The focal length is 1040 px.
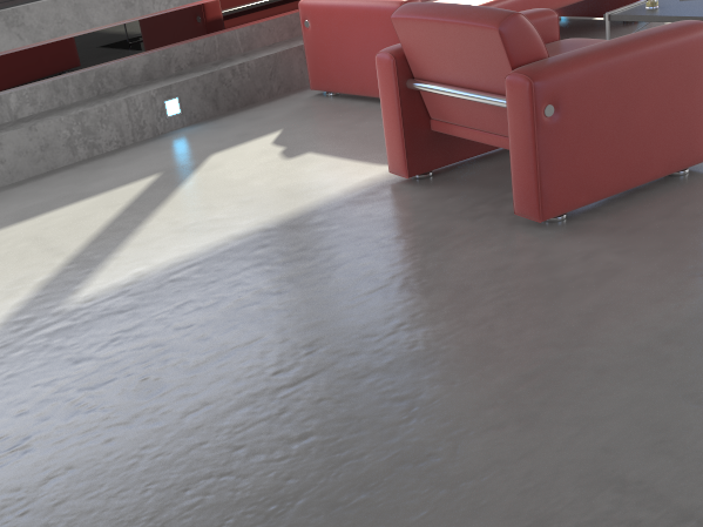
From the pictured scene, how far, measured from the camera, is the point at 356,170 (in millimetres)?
5595

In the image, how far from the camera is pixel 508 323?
3.67 meters

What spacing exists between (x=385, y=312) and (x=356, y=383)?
53 cm

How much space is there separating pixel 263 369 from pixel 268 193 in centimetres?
200

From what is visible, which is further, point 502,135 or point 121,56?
point 121,56

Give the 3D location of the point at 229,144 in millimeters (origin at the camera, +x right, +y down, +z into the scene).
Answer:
(-758, -734, 6461)

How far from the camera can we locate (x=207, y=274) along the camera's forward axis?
4491 millimetres

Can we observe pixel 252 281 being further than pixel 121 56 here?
No

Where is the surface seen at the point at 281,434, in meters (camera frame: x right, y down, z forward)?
(-0.22, 0.53, 3.17)

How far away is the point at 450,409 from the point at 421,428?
5.3 inches

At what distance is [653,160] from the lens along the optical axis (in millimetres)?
4641

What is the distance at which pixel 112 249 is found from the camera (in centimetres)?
496

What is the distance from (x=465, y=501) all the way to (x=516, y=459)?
24cm

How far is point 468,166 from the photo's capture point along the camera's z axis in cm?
540

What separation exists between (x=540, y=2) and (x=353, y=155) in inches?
83.4

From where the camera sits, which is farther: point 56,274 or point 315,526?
point 56,274

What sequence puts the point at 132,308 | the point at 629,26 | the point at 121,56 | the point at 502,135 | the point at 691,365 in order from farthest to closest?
the point at 629,26 > the point at 121,56 > the point at 502,135 > the point at 132,308 > the point at 691,365

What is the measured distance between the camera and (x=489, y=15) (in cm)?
436

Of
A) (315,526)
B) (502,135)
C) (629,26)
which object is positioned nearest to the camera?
(315,526)

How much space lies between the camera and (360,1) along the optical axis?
6703 mm

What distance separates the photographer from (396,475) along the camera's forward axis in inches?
114

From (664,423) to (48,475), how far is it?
182 centimetres

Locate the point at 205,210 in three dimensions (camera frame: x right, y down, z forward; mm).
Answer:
(-745, -270, 5312)
